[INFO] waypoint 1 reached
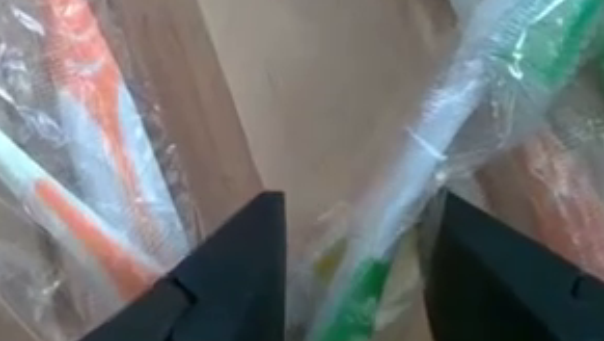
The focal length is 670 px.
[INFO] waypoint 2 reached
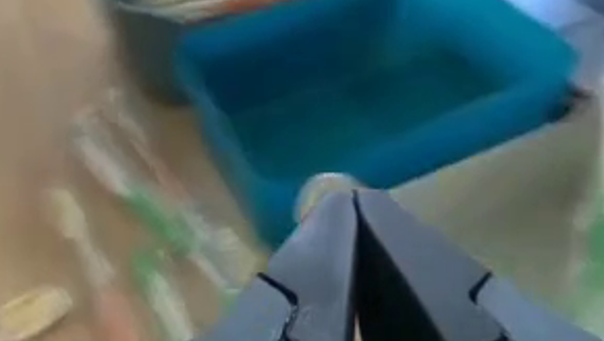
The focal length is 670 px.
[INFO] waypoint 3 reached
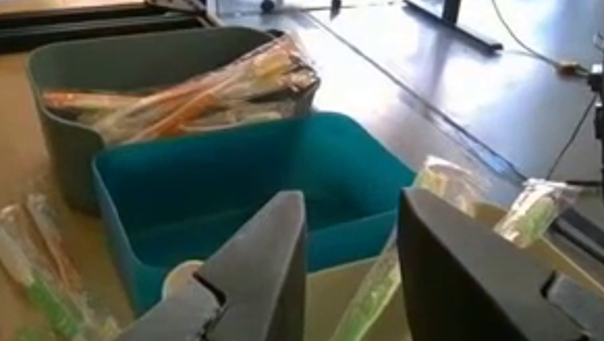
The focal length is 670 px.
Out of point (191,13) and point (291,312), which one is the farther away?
point (191,13)

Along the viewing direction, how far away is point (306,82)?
around 0.499 m

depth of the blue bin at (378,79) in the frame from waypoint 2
around 0.427 m

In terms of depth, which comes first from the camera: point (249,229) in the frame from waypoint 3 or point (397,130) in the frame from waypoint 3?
point (249,229) in the frame from waypoint 3

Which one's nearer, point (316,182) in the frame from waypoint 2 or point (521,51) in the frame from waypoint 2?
point (316,182) in the frame from waypoint 2

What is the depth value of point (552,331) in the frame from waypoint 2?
around 0.064 m

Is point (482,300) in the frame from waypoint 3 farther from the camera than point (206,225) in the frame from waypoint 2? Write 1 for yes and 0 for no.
0

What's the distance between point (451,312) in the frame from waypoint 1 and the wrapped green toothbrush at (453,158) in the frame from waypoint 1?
around 0.028 m

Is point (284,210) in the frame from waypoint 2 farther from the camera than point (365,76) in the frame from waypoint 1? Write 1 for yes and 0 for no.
1

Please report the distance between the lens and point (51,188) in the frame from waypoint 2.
around 0.367 m

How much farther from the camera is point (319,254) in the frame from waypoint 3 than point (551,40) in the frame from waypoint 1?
0.256 m

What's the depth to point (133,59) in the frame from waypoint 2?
around 0.400 m

